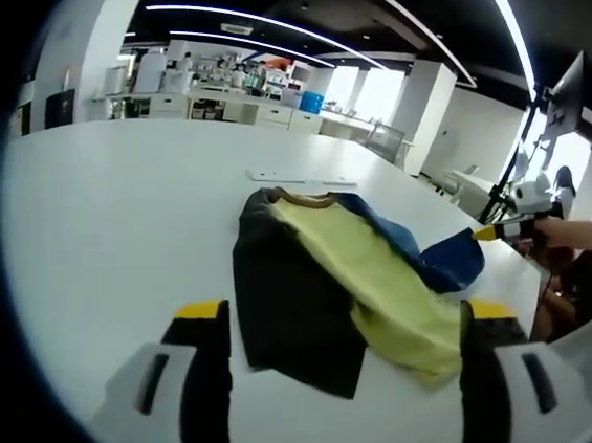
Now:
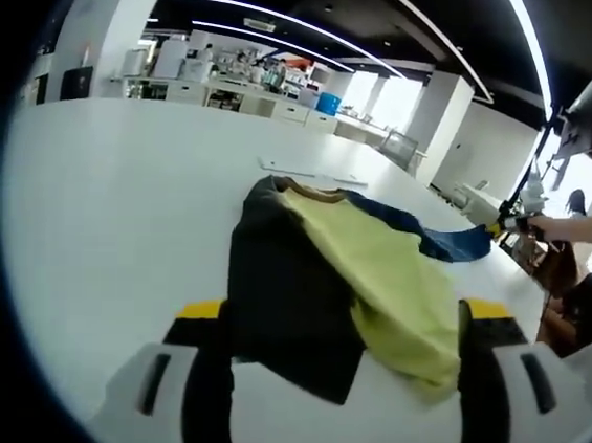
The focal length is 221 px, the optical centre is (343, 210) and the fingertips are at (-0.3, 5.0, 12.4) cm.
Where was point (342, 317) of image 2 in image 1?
[342, 320]
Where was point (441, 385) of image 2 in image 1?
[438, 374]
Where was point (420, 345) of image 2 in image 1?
[418, 340]
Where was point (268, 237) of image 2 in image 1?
[266, 250]
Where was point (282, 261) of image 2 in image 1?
[282, 273]
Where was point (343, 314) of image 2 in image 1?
[343, 317]
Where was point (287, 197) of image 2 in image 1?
[280, 208]
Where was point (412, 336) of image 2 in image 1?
[410, 333]
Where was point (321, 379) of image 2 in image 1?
[327, 376]
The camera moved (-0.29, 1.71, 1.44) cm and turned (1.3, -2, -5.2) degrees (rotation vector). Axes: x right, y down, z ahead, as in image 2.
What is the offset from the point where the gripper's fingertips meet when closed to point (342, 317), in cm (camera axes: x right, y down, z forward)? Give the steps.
Match in image 1: (342, 320)
Lens distortion: small
With the camera's turn undone = (342, 320) rotated by (-1.3, 2, 5.2) degrees = (339, 326)
Shift in y = 326 - 317 = 9 px, too small to triangulate
Depth by eye ≈ 19.6 cm
Right of the camera ≈ -0.1 cm
Down from the camera ≈ 10.4 cm
From the fingertips = (right, down, depth) - fingertips = (-0.1, 10.4, 19.6) - (-0.3, 5.0, 12.4) = (0.2, 5.4, 7.2) cm
If I closed now, would that point be between the fingertips? no
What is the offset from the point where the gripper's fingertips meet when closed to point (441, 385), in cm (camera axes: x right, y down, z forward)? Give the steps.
Match in image 1: (438, 374)
Lens distortion: too large to triangulate
Depth by eye ≈ 13.5 cm
Right of the camera ≈ 8.8 cm
Down from the camera ≈ 15.7 cm
From the fingertips = (right, down, depth) - fingertips = (8.8, 15.7, 13.5) - (-0.3, 5.0, 12.4) = (9.1, 10.7, 1.1) cm
If I closed now, would that point be between the fingertips? no
